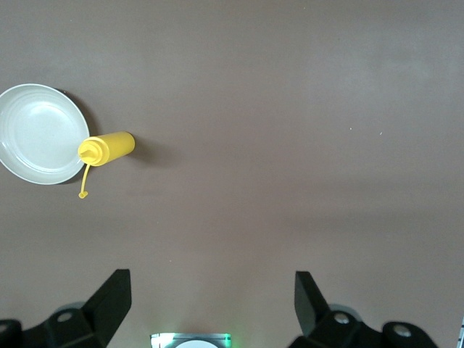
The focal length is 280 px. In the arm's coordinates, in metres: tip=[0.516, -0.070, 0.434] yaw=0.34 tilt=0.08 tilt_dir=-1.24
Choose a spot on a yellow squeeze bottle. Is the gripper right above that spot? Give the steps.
Yellow squeeze bottle: pixel (98, 150)
Where the gripper would land: (226, 164)
Gap right in the image ≈ -0.195 m
Gap up in the image ≈ 0.047 m
Image right, in the arm's axes = (cos(yaw), sin(yaw)) = (cos(0.34), sin(0.34)) = (0.943, 0.333)
Image up, in the arm's axes = (-sin(yaw), cos(yaw)) = (-0.333, 0.943)
Move = gap right × image right + gap up × image up = -0.195 × (0.943, 0.333) + 0.047 × (-0.333, 0.943) = (-0.200, -0.021) m
Goal = tip + move = (0.516, -0.070) + (-0.200, -0.021) = (0.316, -0.091) m
Distance to move = √((-0.200)² + (-0.021)²) = 0.201 m
Lined up (within 0.02 m)? 0.201 ≥ 0.02, so no
